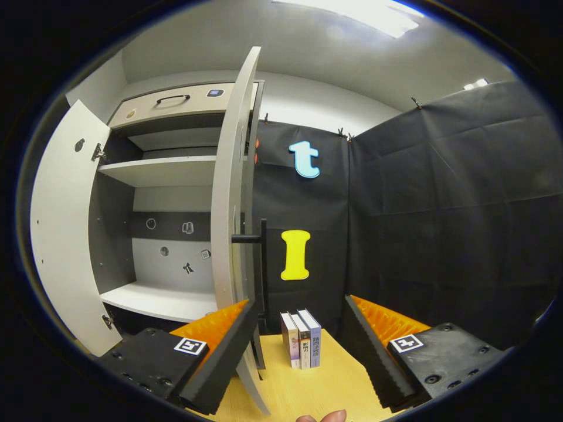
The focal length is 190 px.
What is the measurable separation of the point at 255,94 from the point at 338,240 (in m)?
0.979

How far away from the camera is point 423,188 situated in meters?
0.643

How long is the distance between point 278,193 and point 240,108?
0.878 meters

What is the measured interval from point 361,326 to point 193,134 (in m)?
0.696

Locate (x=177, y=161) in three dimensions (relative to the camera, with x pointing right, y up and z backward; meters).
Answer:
(-0.269, 0.144, -0.414)

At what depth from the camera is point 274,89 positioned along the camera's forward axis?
4.116 feet

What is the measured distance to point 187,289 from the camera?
0.610 m

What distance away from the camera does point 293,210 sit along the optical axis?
1.056 m

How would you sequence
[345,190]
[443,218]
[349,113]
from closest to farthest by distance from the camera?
[443,218] < [345,190] < [349,113]

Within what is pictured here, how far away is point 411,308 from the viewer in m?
0.590

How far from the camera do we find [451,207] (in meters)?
0.505

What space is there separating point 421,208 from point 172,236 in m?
1.042

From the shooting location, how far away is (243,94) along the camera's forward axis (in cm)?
17.0

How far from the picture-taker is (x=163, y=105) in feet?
1.270

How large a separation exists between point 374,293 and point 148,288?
1081mm

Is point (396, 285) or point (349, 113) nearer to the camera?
point (396, 285)

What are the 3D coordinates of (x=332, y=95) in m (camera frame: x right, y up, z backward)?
(0.446, 1.233, -1.401)

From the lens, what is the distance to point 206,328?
89 millimetres

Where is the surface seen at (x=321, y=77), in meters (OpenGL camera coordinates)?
(0.370, 1.583, -1.450)

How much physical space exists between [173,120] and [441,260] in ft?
3.574

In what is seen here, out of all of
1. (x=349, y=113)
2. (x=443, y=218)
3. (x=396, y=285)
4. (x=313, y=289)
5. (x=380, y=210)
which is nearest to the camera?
(x=443, y=218)

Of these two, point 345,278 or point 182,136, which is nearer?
point 182,136
